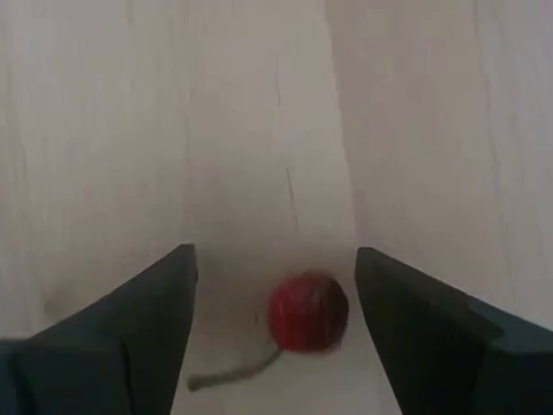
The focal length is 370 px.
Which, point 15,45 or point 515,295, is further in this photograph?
point 515,295

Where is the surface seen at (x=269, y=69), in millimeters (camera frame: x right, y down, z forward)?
(-2, -41, 109)

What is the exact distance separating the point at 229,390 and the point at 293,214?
0.178ft

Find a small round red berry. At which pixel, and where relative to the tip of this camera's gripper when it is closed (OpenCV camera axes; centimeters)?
(308,311), offset (0.7, 1.1, -0.7)

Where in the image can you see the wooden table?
(51, 138)

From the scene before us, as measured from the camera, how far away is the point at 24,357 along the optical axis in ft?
0.10

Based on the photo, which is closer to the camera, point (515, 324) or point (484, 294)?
point (515, 324)

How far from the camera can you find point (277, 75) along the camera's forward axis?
0.11 metres

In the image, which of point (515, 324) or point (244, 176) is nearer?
point (515, 324)

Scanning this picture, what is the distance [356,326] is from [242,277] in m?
0.04

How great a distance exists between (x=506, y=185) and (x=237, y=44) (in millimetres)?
92

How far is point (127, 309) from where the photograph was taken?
0.211ft

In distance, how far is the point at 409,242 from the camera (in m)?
0.12

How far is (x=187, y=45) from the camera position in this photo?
0.346ft

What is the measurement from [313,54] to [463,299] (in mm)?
77

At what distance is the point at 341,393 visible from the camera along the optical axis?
0.363 ft

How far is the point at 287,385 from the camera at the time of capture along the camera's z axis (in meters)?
0.11

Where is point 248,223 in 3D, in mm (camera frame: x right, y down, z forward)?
(-8, 4, 108)

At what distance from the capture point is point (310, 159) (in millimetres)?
111
